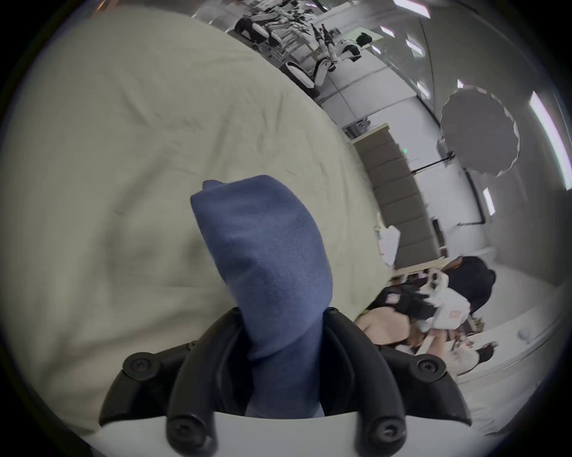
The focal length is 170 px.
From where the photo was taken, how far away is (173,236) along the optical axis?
15.0cm

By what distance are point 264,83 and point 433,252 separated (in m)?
1.35

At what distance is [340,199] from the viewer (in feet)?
1.79

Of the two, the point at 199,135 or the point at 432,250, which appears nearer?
the point at 199,135

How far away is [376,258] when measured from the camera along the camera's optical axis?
0.71 metres

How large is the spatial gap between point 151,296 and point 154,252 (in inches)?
1.68

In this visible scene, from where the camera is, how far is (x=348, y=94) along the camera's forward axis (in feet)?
8.15

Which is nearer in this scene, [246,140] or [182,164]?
[182,164]

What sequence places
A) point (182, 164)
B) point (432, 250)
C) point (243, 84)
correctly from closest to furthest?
point (182, 164) → point (243, 84) → point (432, 250)

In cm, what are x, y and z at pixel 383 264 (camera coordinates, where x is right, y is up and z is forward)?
(53.6, -19.3, 81.9)

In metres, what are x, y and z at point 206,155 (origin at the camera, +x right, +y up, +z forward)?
(-0.112, 0.104, 0.206)

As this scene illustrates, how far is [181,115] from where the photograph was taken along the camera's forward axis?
0.18 m

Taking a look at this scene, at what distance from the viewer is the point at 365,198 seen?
88.4 centimetres

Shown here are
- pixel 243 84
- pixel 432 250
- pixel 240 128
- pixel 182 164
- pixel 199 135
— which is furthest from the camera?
pixel 432 250

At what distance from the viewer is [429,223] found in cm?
90.7

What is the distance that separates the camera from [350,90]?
8.043ft

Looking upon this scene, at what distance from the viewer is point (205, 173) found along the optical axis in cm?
19.8

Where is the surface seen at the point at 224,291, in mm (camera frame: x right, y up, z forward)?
(-69, -70, 175)

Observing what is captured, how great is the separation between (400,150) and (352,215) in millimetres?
1012

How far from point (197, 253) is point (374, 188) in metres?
1.34

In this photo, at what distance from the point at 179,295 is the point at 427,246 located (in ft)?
4.35

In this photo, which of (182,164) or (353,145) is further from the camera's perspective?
(353,145)

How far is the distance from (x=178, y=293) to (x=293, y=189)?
28.0 cm
